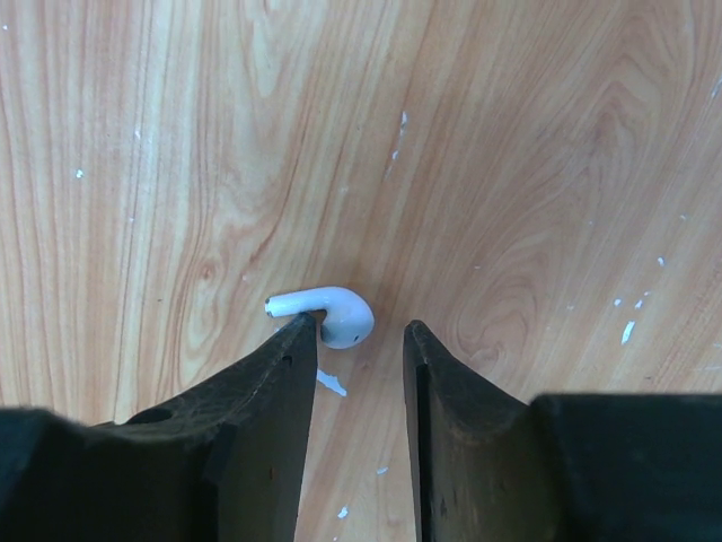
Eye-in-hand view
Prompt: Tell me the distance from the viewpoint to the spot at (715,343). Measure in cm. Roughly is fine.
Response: Approximately 16 cm.

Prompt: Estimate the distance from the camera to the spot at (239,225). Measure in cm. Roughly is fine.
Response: The camera is 14 cm from the spot at (239,225).

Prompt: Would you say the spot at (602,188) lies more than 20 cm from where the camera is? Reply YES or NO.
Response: NO

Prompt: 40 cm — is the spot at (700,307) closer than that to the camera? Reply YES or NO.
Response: YES

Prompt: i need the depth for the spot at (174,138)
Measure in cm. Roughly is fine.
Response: The spot at (174,138) sits about 13 cm away.

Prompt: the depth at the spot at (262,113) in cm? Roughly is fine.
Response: Roughly 12 cm.

